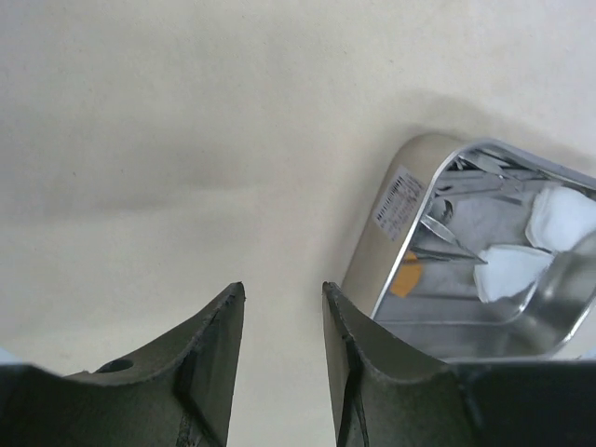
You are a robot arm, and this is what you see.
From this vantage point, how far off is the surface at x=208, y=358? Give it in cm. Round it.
9cm
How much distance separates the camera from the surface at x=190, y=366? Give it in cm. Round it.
7cm
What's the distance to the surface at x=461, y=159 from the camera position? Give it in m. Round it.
0.24m
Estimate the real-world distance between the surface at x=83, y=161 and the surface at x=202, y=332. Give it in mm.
114mm
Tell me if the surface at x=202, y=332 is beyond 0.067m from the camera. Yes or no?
Yes
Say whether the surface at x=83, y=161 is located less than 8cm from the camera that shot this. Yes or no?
No
